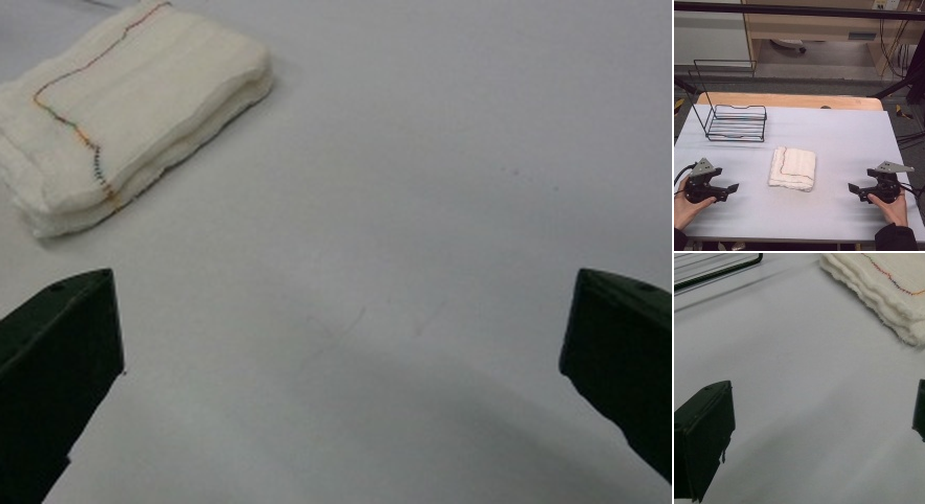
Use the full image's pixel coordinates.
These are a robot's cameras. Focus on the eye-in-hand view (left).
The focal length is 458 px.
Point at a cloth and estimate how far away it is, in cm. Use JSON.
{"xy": [116, 112], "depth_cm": 21.3}
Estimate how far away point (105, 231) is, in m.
0.193
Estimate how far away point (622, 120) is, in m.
0.170
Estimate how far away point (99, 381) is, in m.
0.084
